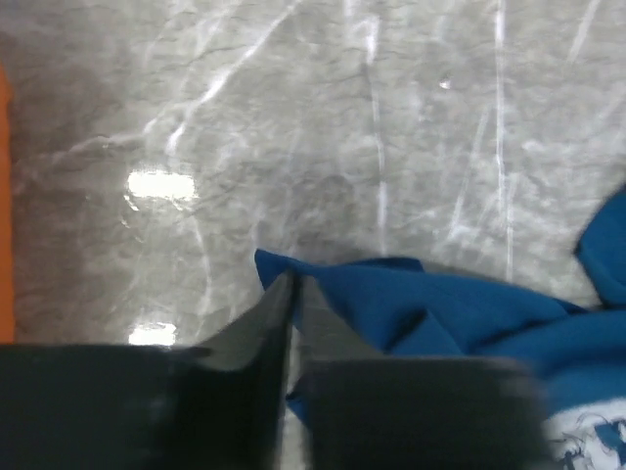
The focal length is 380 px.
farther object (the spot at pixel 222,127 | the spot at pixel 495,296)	spot at pixel 495,296
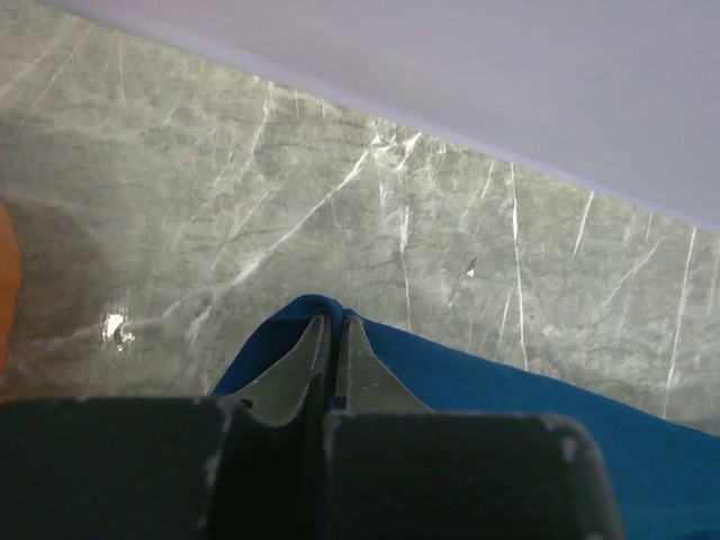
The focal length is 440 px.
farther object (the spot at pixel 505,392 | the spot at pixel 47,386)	spot at pixel 505,392
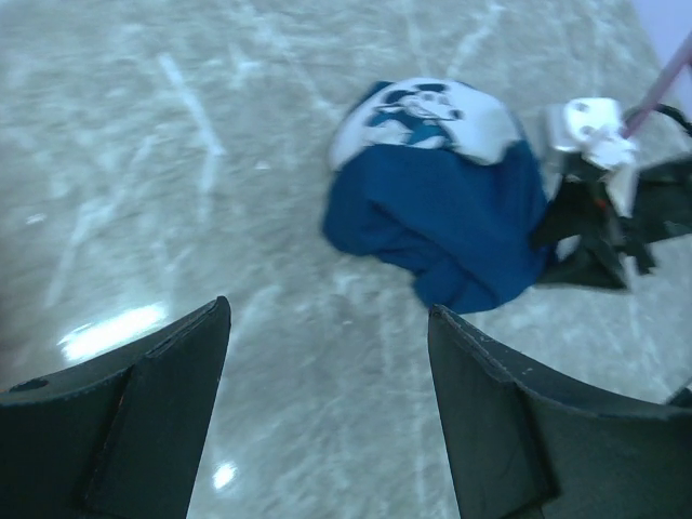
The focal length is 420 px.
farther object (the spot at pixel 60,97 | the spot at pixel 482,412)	spot at pixel 60,97
